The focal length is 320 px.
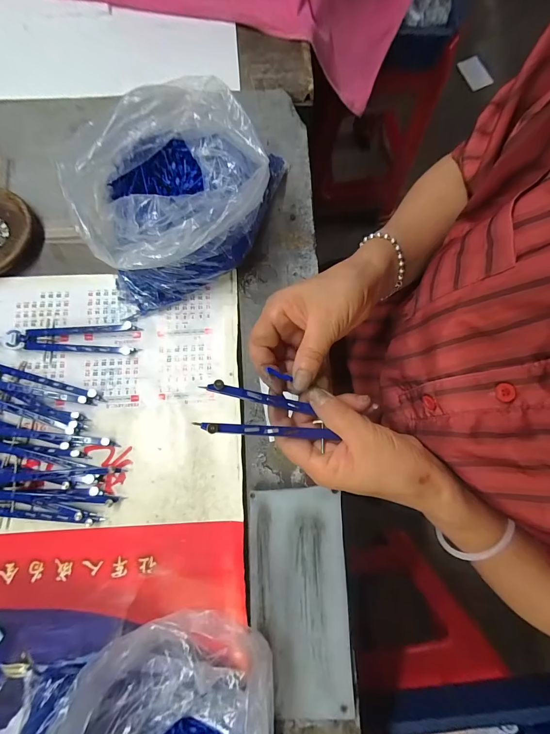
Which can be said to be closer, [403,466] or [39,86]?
[403,466]

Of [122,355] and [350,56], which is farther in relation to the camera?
[350,56]

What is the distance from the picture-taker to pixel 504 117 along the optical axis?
0.749ft

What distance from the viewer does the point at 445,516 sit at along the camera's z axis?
0.767 feet

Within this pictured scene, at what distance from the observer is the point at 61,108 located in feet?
1.351

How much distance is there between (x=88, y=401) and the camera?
0.344m

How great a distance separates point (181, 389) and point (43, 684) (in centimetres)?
29.1

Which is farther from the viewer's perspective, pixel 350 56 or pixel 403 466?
pixel 350 56

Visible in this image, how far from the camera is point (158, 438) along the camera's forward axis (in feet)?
1.111

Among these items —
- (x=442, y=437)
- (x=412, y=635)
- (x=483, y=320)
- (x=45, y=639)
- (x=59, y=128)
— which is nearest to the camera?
(x=483, y=320)

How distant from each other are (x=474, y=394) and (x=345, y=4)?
0.602 meters

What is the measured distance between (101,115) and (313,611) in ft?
2.088

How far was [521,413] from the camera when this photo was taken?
7.66 inches

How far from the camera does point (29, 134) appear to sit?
406 mm

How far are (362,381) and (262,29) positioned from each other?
1.676 ft

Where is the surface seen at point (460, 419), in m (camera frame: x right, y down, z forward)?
(0.132, 0.037, 0.227)

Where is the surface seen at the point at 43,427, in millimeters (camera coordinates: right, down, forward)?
(-247, 64, 339)

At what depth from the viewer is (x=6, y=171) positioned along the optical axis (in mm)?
396

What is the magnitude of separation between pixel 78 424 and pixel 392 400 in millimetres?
325

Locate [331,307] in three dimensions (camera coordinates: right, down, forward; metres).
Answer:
(0.042, -0.045, 0.238)

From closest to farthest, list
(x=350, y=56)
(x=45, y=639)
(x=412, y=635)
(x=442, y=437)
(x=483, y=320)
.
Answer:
1. (x=483, y=320)
2. (x=442, y=437)
3. (x=45, y=639)
4. (x=350, y=56)
5. (x=412, y=635)

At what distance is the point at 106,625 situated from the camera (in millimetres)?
309

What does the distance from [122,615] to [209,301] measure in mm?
332
